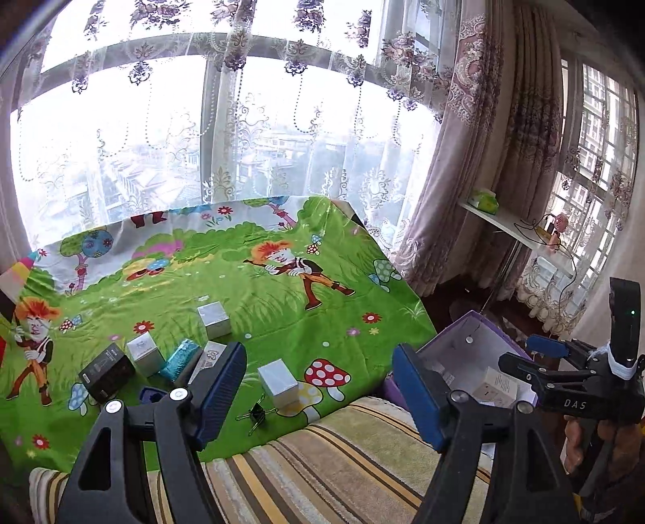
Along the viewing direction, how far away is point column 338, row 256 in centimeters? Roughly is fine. approx. 56 cm
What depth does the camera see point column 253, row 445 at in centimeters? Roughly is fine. approx. 23 cm
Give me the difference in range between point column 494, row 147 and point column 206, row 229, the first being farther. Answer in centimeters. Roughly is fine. approx. 43 cm
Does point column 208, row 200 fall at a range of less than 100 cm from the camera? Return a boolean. true
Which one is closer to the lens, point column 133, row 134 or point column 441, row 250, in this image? point column 133, row 134
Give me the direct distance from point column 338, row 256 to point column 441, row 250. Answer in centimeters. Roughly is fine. approx. 88 cm
